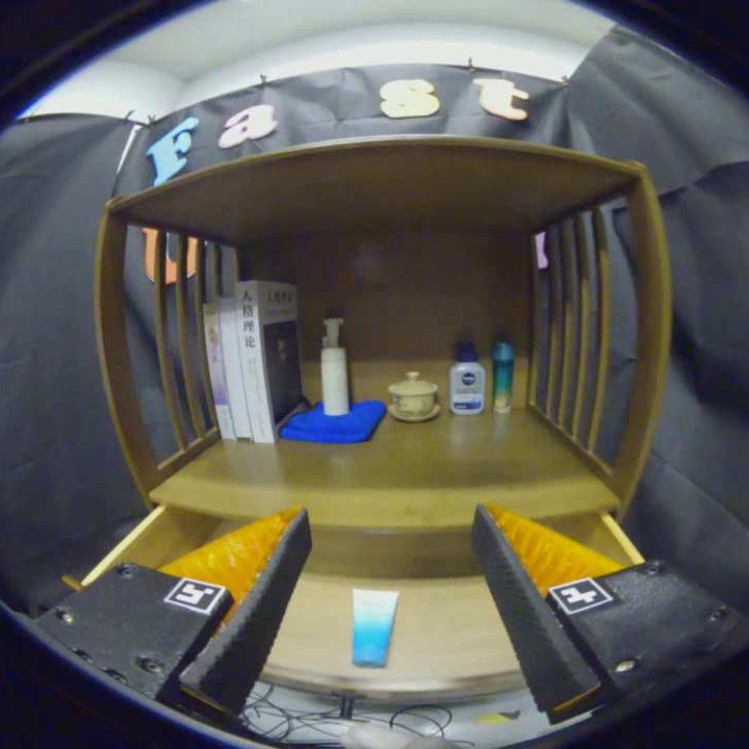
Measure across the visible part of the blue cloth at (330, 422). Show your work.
Real size ≈ 14.4 cm
Edge pixels: (287, 423), (378, 421)
Size in pixels = sqrt((378 - 287)^2 + (423 - 421)^2) = 91 px
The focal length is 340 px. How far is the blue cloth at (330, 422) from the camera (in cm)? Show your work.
Depth = focal length * real size / size in pixels = 340 * 14.4 / 91 = 53.8 cm
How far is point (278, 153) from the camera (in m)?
0.21
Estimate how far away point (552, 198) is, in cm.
31.5
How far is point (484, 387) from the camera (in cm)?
60.6
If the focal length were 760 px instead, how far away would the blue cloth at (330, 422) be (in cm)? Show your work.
Depth = focal length * real size / size in pixels = 760 * 14.4 / 91 = 120.3 cm
